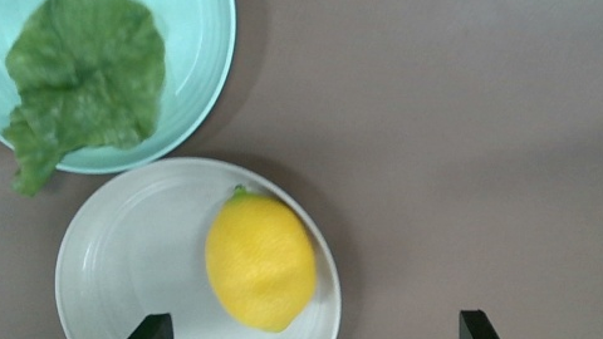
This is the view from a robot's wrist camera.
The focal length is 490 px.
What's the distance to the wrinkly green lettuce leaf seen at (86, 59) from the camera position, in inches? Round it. Approx. 12 inches.
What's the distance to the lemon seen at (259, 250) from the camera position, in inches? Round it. Approx. 11 inches.
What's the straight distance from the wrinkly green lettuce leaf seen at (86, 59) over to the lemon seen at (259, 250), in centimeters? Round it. Approx. 17 centimeters.
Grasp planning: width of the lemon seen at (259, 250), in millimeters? Approx. 68 millimeters.
